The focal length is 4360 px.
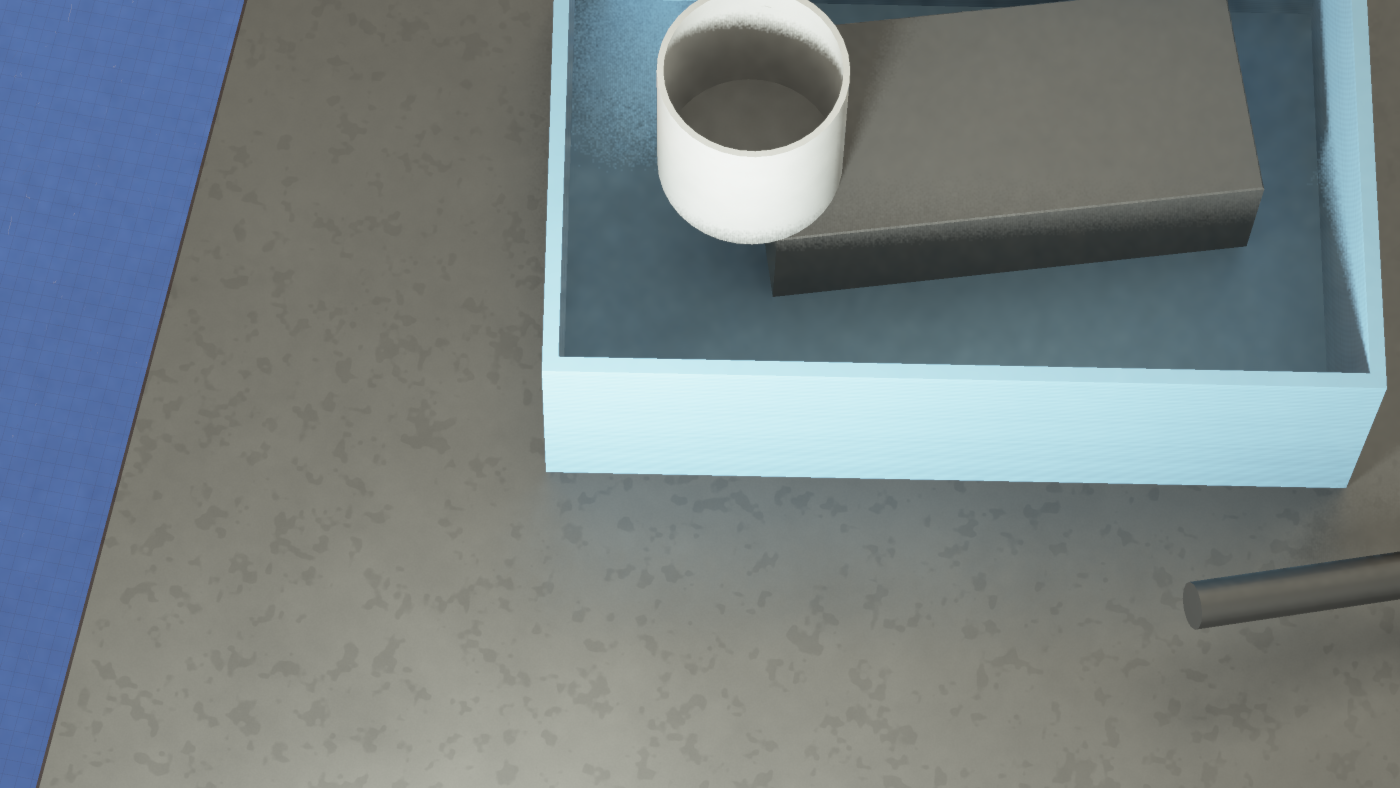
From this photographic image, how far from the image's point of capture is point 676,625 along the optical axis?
6.680ft

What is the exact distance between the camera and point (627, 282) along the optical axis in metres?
2.102

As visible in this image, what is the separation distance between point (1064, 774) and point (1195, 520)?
0.143 m

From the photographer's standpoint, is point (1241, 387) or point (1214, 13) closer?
point (1241, 387)

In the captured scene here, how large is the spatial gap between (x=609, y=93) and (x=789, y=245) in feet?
0.492

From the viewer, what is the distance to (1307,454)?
2.032m

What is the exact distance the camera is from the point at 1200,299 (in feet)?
6.901

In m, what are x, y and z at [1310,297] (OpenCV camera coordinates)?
(0.295, -0.047, 2.105)

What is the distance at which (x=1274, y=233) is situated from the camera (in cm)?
211.8

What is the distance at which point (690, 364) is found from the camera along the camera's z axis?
1958mm

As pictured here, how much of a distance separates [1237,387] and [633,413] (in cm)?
27.5

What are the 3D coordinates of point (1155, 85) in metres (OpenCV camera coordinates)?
(0.217, -0.147, 2.076)

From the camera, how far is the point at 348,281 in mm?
2103

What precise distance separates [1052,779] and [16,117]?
54.65 inches

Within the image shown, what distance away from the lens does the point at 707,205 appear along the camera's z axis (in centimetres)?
201.2

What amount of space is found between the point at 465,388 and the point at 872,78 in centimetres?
24.4

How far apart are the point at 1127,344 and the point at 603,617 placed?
287 millimetres

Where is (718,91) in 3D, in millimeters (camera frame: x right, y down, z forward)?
(9, -144, 2066)

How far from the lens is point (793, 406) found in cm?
198.8
